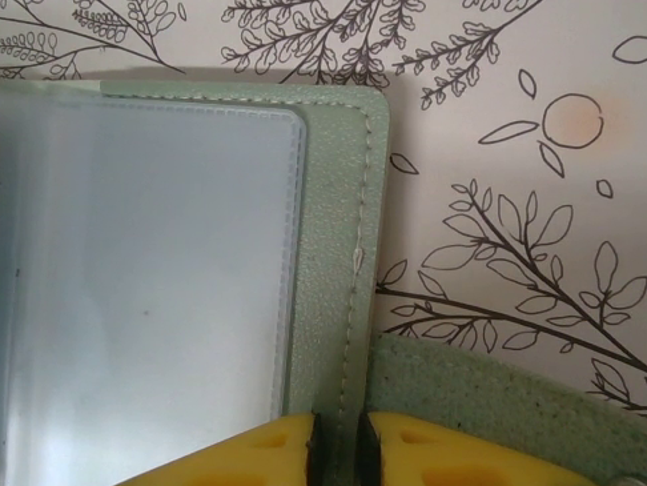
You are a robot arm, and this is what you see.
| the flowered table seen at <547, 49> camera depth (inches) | 3.2 |
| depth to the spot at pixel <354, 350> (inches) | 3.5 |
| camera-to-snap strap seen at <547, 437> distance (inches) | 3.2 |
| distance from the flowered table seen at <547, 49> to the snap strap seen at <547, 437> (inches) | 2.4 |
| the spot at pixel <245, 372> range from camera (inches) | 3.8 |
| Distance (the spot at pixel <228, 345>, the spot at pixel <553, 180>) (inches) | 2.5 |
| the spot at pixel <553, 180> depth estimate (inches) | 3.2 |
